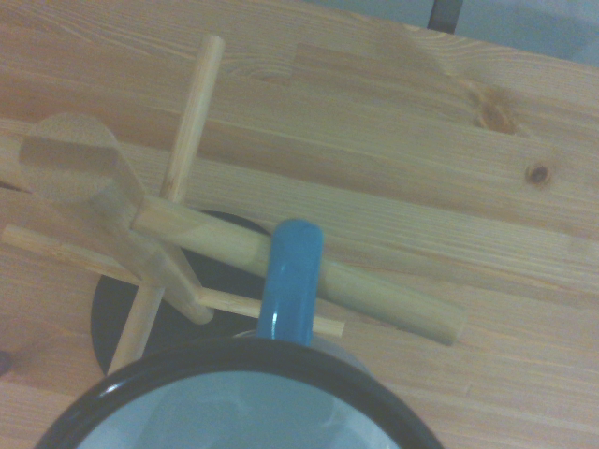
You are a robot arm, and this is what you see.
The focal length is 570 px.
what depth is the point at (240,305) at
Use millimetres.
About 292 millimetres from the camera.

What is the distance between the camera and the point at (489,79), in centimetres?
Looks like 49.8 centimetres.

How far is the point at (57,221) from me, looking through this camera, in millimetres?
Estimated at 444 millimetres.

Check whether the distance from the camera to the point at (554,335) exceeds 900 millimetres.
no

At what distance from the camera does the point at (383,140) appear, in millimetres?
478 millimetres or so.

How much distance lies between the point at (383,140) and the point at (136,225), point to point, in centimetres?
Straight line: 35.8 centimetres.

